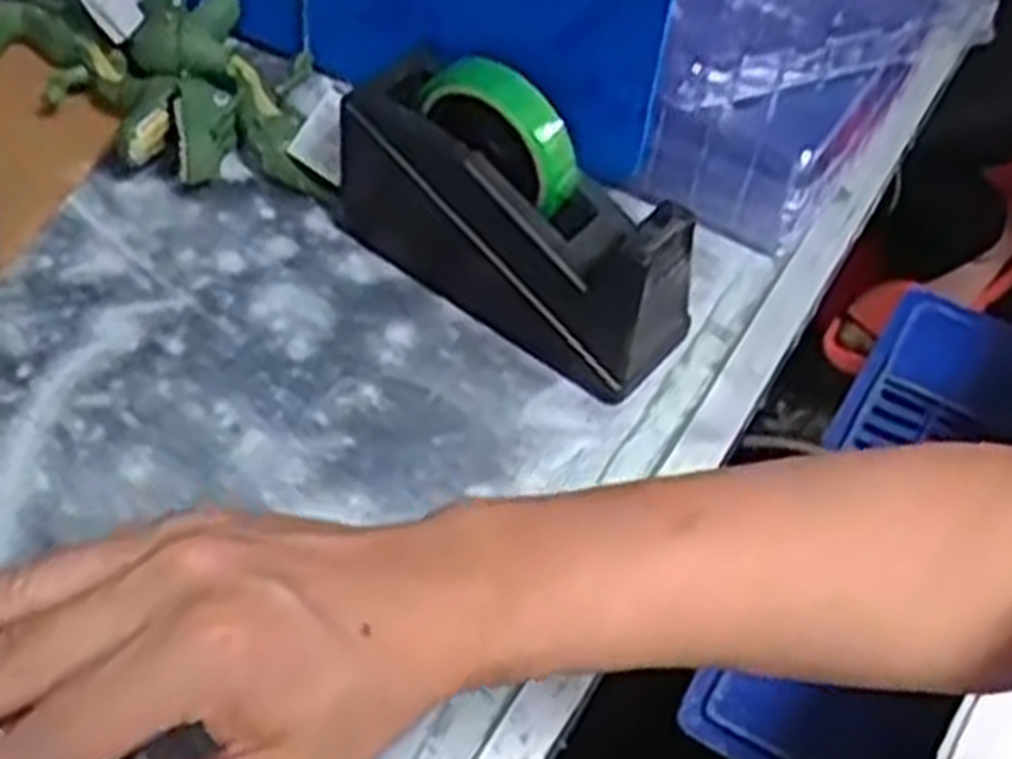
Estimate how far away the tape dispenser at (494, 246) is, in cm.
68.9
